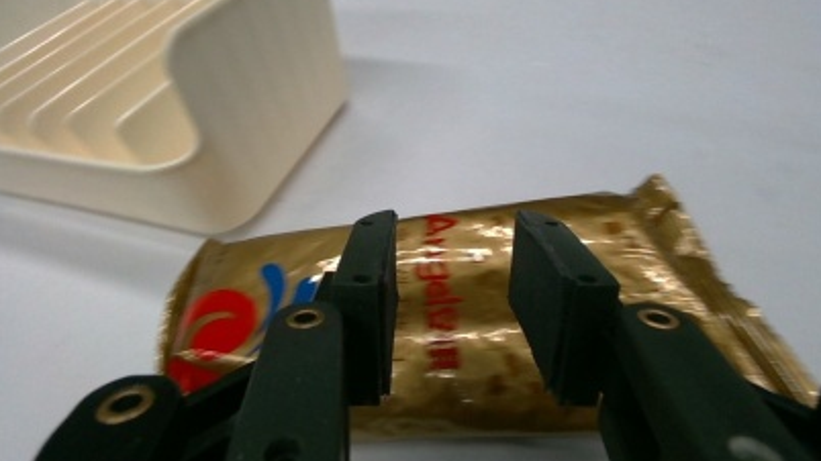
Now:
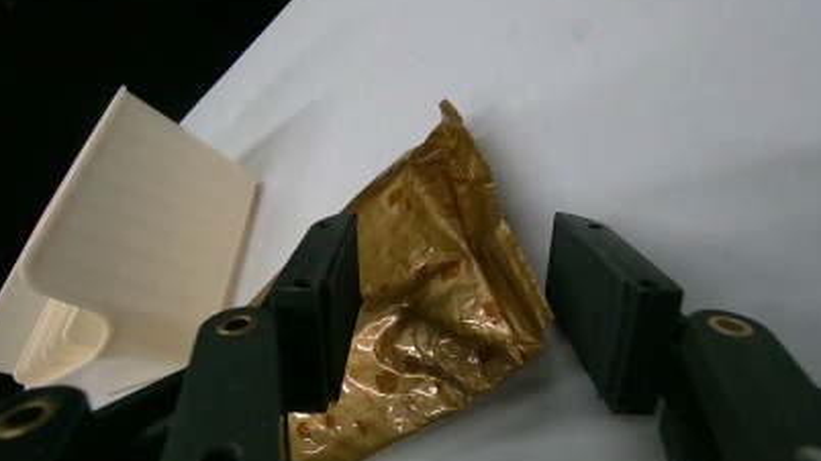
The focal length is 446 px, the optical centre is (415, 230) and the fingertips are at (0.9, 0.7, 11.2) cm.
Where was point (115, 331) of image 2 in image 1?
[196, 156]
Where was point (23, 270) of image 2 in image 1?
[170, 42]
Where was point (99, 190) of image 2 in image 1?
[261, 8]
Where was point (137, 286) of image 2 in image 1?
[232, 119]
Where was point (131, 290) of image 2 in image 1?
[225, 119]
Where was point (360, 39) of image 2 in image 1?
[512, 50]
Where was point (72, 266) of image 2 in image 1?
[202, 62]
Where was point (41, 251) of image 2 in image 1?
[191, 32]
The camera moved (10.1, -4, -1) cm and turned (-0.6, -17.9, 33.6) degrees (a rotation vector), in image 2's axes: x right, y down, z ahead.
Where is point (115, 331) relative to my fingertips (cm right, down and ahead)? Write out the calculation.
In image 1: (196, 156)
Lens distortion: small
With the camera's turn undone = (196, 156) rotated by (0.6, 17.9, -33.6) degrees = (339, 242)
Shift in x = 339 - 115 = 224 px
Pixels from centre = 339 - 415 = -76 px
Depth = (focal length × move right - pixels from centre × move ahead) / shift = (446 × 10.1 - (-76) × (-1)) / 224 = (4504.6 - 76) / 224 = 4428.6 / 224 = 19.8 cm
Right of the camera ≈ -13.5 cm
Down from the camera ≈ 4.5 cm
From the fingertips = (right, down, depth) - fingertips = (-13.5, 4.5, 19.8) - (0.9, 0.7, 11.2) = (-14.4, 3.8, 8.6) cm
If I closed now, would that point be between the fingertips? no
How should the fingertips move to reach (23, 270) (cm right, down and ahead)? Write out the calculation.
In image 1: (170, 42)
Lens distortion: small
With the camera's turn undone = (170, 42) rotated by (0.6, 17.9, -33.6) degrees = (269, 171)
Shift in x = 269 - 23 = 246 px
Pixels from centre = 269 - 415 = -146 px
Depth = (focal length × move right - pixels from centre × move ahead) / shift = (446 × 10.1 - (-146) × (-1)) / 246 = (4504.6 - 146) / 246 = 4358.6 / 246 = 17.7 cm
Right of the camera ≈ -15.8 cm
Down from the camera ≈ 1.6 cm
From the fingertips = (right, down, depth) - fingertips = (-15.8, 1.6, 17.7) - (0.9, 0.7, 11.2) = (-16.7, 0.9, 6.5) cm
If I closed now, would that point be between the fingertips? no
